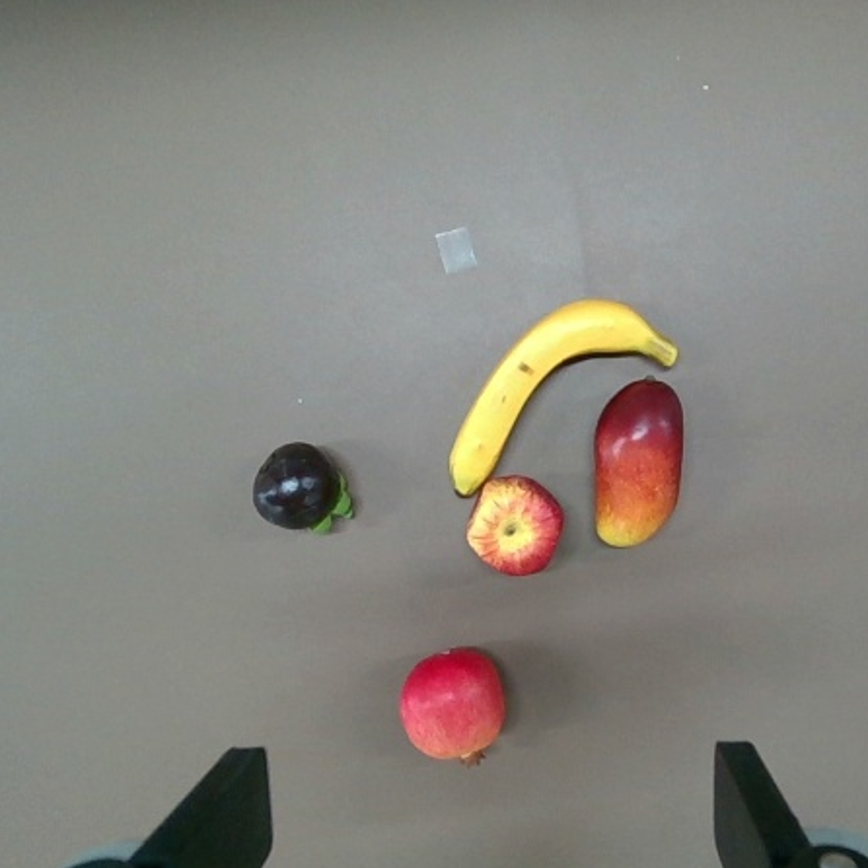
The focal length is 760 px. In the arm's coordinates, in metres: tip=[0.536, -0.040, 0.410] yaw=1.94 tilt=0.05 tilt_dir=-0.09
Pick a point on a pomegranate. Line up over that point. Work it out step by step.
Pomegranate: at (450, 691)
Spot straight below the gripper: (541, 495)
Gap right in the image: about -0.068 m
Gap up in the image: about -0.139 m
Image right, in the arm's axes = (cos(yaw), sin(yaw)) = (cos(1.94), sin(1.94)) = (-0.361, 0.933)
Image up, in the arm's axes = (-sin(yaw), cos(yaw)) = (-0.933, -0.361)
Move = gap right * image right + gap up * image up = -0.068 * (-0.361, 0.933) + (-0.139) * (-0.933, -0.361) = (0.154, -0.013) m
New position = tip + move = (0.536, -0.040) + (0.154, -0.013) = (0.690, -0.053) m
Distance to move = sqrt(0.154^2 + (-0.013)^2) = 0.155 m
Lined up already (within 0.02 m)? 0.155 >= 0.02, so no
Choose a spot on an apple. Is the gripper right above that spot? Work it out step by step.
Apple: at (514, 524)
Spot straight below the gripper: (541, 495)
Gap right in the image: about -0.019 m
Gap up in the image: about -0.018 m
Image right, in the arm's axes = (cos(yaw), sin(yaw)) = (cos(1.94), sin(1.94)) = (-0.361, 0.933)
Image up, in the arm's axes = (-sin(yaw), cos(yaw)) = (-0.933, -0.361)
Move = gap right * image right + gap up * image up = -0.019 * (-0.361, 0.933) + (-0.018) * (-0.933, -0.361) = (0.024, -0.011) m
New position = tip + move = (0.536, -0.040) + (0.024, -0.011) = (0.560, -0.051) m
Distance to move = sqrt(0.024^2 + (-0.011)^2) = 0.026 m
Lined up (within 0.02 m)? 0.026 >= 0.02, so no
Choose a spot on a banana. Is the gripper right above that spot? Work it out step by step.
Banana: at (592, 325)
Spot straight below the gripper: (541, 495)
Gap right in the image: about 0.038 m
Gap up in the image: about 0.117 m
Image right, in the arm's axes = (cos(yaw), sin(yaw)) = (cos(1.94), sin(1.94)) = (-0.361, 0.933)
Image up, in the arm's axes = (-sin(yaw), cos(yaw)) = (-0.933, -0.361)
Move = gap right * image right + gap up * image up = 0.038 * (-0.361, 0.933) + 0.117 * (-0.933, -0.361) = (-0.123, -0.007) m
New position = tip + move = (0.536, -0.040) + (-0.123, -0.007) = (0.413, -0.047) m
Distance to move = sqrt((-0.123)^2 + (-0.007)^2) = 0.123 m
Lined up (within 0.02 m)? 0.123 >= 0.02, so no
